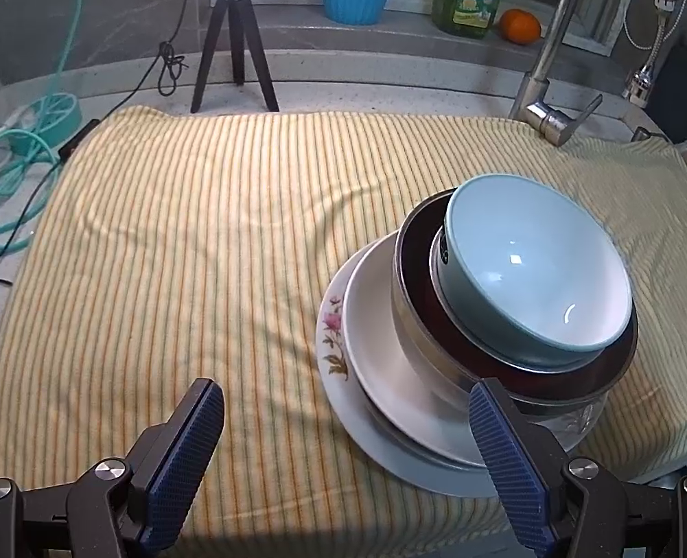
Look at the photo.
am i right that the tap located at 555,125 is further from camera than pixel 128,390
(A) No (B) Yes
=> B
Which is the closer of the two, the yellow striped cloth located at 217,242 or the light blue bowl located at 537,274?
(A) the light blue bowl (B) the yellow striped cloth
=> A
Give the depth of the orange located at 519,27 relative to the camera.
(A) 35.3 in (B) 56.6 in (C) 90.8 in (D) 22.0 in
=> D
Work out how far the white plate located at 376,358 is from the camera's viewpoint.
(A) 27.4 in (B) 16.1 in (C) 5.6 in (D) 9.5 in
=> D
Pixel 308,530 is how far from the camera?
(A) 35.0 in (B) 17.2 in (C) 8.4 in (D) 4.2 in
=> C
please estimate depth for pixel 330,449
(A) 20.2 in (B) 9.6 in (C) 29.2 in (D) 13.9 in
=> B
Depth to pixel 419,240, please.
(A) 5.8 in (B) 2.7 in (C) 8.4 in (D) 3.9 in
=> C
